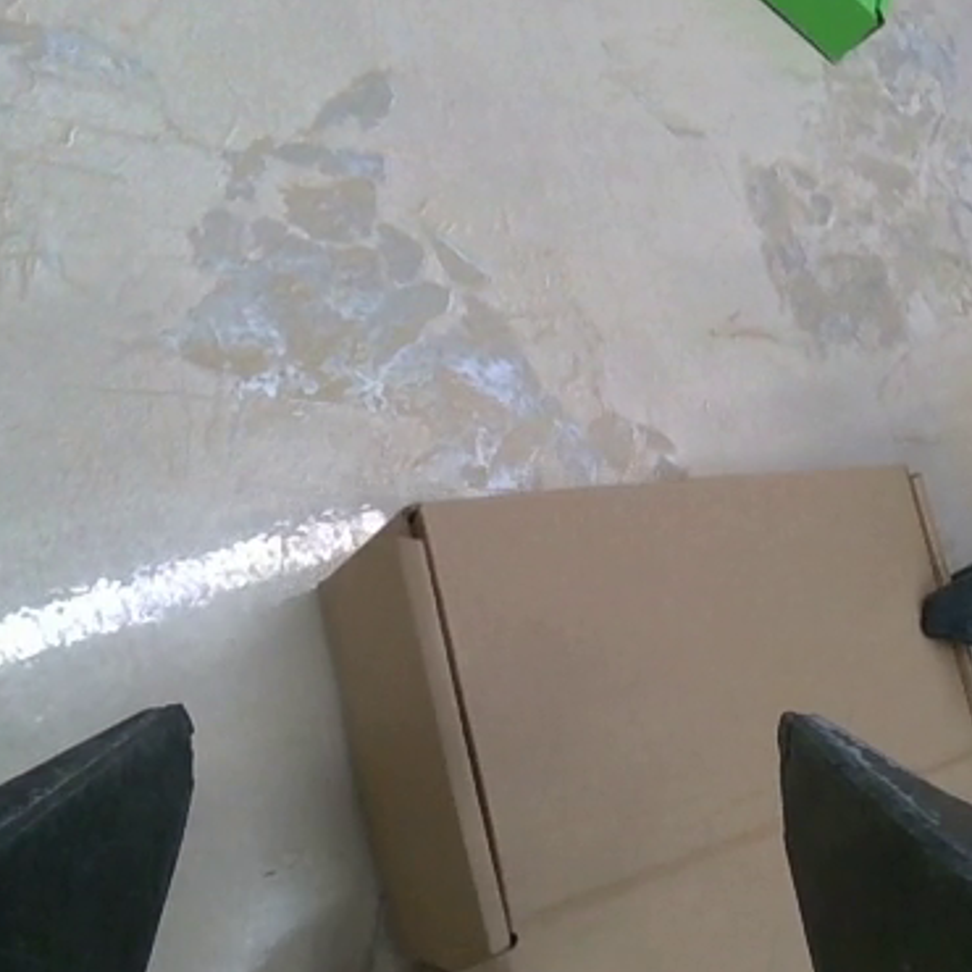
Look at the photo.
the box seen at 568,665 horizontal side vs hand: right
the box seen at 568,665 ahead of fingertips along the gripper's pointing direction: 51 mm
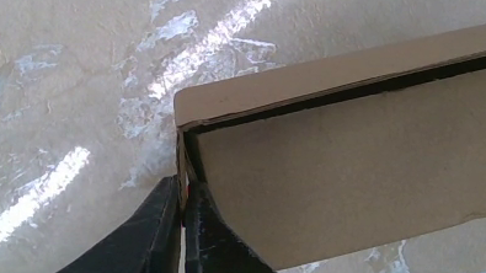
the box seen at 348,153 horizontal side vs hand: right
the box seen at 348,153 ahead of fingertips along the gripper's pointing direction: 7 mm
